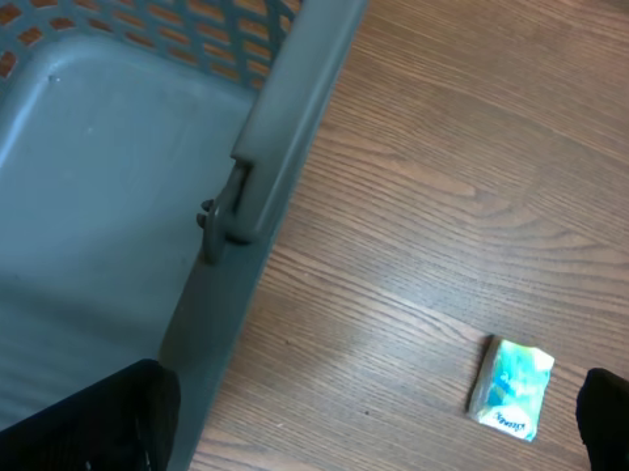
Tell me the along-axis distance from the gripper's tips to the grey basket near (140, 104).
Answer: Approximately 32.2 centimetres.
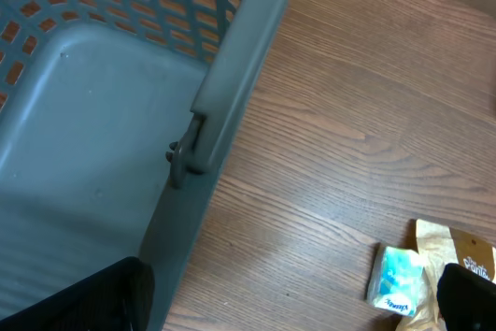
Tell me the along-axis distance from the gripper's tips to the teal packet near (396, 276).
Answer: Approximately 19.1 centimetres.
